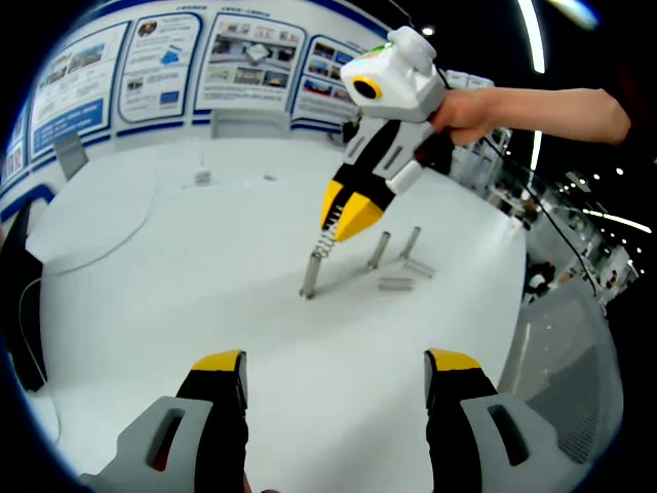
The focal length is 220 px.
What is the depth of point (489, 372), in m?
0.19
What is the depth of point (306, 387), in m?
0.15
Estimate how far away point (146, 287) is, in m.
0.18
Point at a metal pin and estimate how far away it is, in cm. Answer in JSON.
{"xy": [375, 259], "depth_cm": 30.0}
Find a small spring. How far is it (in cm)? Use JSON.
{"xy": [330, 231], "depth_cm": 20.9}
